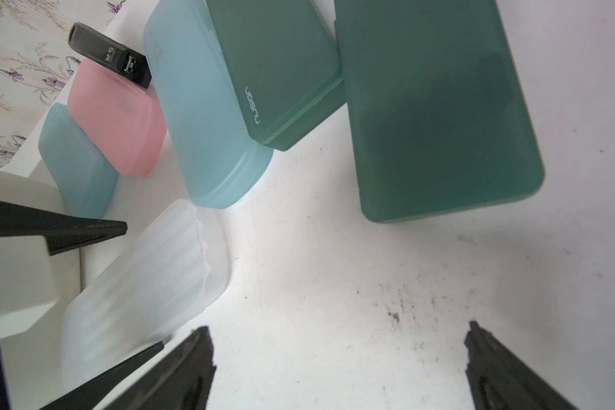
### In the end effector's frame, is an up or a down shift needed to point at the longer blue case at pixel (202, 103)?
up

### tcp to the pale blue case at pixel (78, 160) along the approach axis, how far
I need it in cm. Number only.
21.9

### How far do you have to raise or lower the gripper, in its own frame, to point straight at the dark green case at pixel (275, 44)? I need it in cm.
up by 9.3

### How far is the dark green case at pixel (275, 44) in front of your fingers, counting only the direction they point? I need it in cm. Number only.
11.9

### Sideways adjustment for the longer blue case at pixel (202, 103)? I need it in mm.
left by 107

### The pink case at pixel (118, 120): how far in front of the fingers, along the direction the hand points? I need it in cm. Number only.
19.8

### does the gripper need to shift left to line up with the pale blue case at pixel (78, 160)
yes

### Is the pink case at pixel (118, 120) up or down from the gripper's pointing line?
up

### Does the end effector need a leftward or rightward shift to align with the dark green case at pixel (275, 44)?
left

